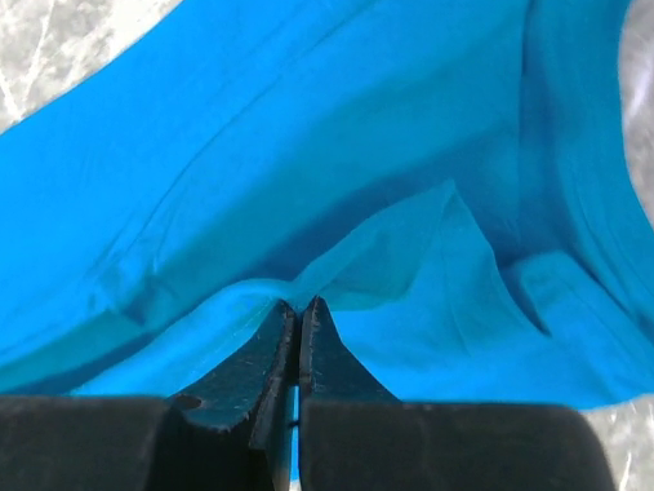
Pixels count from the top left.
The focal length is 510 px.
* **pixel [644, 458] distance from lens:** 244 millimeters
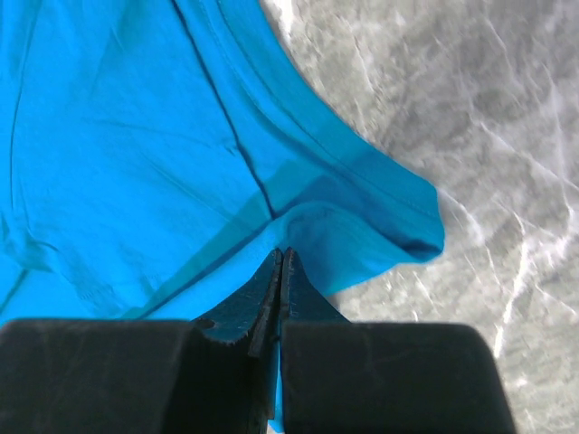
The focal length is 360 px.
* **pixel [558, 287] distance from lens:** 178 millimeters
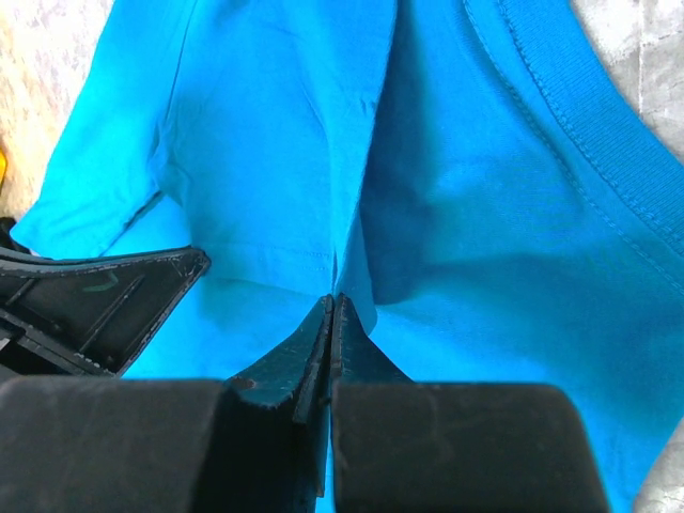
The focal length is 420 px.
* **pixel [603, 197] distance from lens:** 114 millimeters
